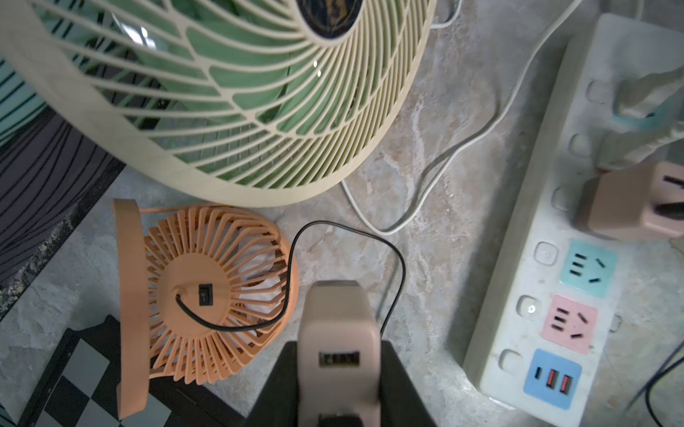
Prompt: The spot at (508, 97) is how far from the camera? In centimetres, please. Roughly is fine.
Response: 21 centimetres.

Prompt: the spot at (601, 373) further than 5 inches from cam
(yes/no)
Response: Yes.

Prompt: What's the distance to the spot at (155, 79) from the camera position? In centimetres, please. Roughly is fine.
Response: 10 centimetres.

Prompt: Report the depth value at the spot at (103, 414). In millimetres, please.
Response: 212 millimetres.

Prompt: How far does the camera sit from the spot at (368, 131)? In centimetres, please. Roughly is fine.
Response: 19 centimetres.

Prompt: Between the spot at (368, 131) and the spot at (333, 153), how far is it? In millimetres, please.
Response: 39 millimetres.

